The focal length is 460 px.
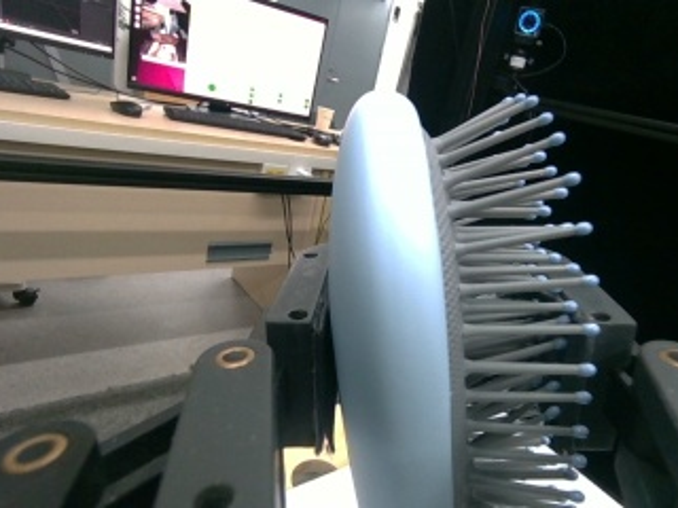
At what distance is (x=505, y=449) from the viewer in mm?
82

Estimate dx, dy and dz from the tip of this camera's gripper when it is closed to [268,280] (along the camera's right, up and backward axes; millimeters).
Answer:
(-297, -98, -1753)

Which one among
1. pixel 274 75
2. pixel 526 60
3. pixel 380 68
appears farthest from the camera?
pixel 380 68

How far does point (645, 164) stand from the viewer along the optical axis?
1.027 metres

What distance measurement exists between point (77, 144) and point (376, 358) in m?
1.204

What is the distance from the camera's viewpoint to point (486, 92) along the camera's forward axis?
4.188ft

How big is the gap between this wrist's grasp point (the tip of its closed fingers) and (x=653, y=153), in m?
1.173

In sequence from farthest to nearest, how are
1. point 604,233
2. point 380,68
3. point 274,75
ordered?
1. point 380,68
2. point 274,75
3. point 604,233

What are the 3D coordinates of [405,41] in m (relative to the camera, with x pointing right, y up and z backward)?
(0.741, 2.345, -5.008)

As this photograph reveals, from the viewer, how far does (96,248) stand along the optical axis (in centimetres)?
126.9

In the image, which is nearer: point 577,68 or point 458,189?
point 458,189

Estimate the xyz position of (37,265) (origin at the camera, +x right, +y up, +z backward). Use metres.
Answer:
(-0.750, -0.029, -1.215)

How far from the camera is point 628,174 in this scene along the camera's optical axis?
1.065m

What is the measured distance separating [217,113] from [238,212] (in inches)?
15.13

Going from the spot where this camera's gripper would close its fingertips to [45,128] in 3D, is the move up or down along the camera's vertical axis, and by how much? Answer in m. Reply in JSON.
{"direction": "up", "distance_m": 0.279}

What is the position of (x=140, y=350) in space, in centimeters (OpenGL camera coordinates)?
(-63.5, -31.2, -154.5)

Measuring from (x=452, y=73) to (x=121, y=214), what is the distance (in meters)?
0.970

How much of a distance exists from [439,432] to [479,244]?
4.0 cm

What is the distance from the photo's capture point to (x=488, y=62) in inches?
48.74

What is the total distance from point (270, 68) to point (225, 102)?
0.193 metres

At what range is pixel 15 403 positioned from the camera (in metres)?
1.249

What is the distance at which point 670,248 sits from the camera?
0.997 meters

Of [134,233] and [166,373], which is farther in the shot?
[166,373]

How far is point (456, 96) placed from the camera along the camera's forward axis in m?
1.285

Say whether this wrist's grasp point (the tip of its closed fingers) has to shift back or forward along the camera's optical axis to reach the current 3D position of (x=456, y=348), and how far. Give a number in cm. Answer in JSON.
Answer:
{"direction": "back", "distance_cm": 4.0}
